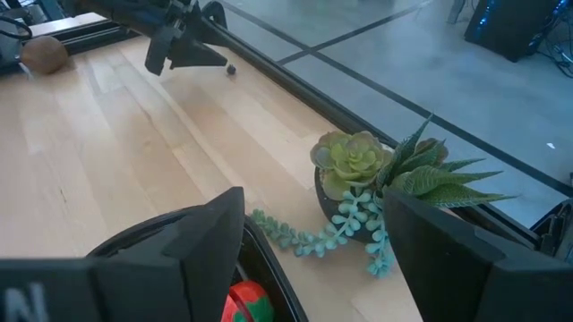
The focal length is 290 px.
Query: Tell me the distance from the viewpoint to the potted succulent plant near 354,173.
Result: 23.9 centimetres
